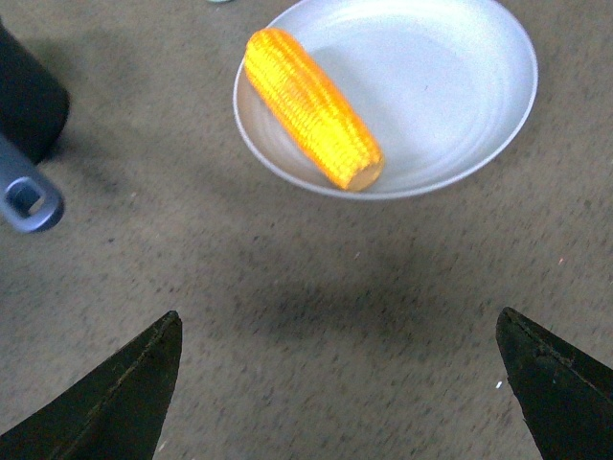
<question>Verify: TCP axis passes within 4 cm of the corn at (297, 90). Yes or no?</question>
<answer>yes</answer>
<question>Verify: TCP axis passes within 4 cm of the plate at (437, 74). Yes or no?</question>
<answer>no</answer>
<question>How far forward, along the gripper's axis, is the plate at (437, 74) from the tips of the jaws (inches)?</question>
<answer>~10.1 in</answer>
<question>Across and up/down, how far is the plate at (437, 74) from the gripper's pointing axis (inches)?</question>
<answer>3.8 in right, 1.1 in up</answer>
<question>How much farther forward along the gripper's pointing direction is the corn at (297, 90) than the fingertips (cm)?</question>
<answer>~20.2 cm</answer>
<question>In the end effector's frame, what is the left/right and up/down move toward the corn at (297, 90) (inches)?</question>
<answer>0.6 in left, 0.9 in up</answer>
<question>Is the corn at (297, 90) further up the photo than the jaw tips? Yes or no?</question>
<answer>yes</answer>
